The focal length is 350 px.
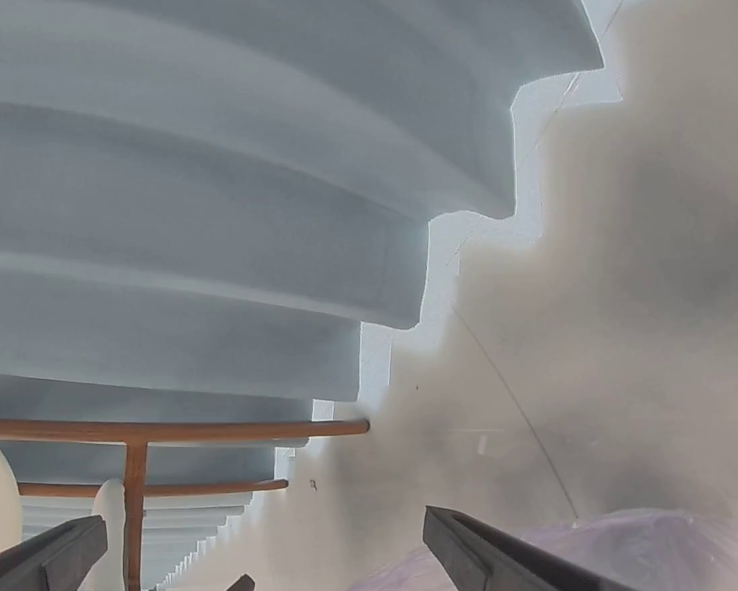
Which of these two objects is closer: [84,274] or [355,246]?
[84,274]

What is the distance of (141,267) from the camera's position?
0.891 feet

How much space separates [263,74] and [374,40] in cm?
14.4

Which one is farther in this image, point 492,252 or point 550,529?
point 492,252

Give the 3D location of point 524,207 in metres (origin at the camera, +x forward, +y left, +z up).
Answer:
(0.458, -0.206, 0.116)

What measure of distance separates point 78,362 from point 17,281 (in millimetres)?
132

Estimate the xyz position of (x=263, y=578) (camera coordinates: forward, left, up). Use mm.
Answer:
(745, 253, -794)

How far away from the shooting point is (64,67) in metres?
0.190

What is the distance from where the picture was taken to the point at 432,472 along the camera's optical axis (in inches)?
18.57

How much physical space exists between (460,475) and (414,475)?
88 millimetres

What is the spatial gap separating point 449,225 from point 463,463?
1.095 feet

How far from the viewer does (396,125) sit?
29.0 cm

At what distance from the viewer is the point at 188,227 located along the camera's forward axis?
30.4 cm

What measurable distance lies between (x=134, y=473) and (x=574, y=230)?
63.1cm

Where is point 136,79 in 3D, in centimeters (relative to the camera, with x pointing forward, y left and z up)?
(22.7, 17.7, 19.1)

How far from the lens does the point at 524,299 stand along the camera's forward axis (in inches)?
17.14

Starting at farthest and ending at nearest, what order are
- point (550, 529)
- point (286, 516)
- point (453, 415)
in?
point (286, 516), point (453, 415), point (550, 529)

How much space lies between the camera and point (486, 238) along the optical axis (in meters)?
0.499

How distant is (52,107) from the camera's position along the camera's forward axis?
218 millimetres

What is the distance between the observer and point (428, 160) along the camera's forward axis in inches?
13.18

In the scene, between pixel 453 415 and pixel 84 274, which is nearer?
pixel 84 274

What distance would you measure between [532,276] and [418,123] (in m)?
0.232

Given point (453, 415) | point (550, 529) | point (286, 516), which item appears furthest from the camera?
point (286, 516)
